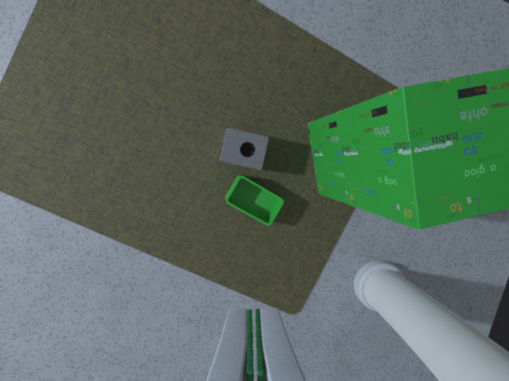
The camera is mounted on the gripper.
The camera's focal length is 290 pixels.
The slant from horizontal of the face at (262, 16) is 0°.
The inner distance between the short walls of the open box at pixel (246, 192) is 8 cm.
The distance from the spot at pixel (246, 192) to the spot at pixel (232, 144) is 10 cm.
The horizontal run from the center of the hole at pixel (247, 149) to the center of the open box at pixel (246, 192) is 8 cm.
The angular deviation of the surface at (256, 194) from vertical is 90°.
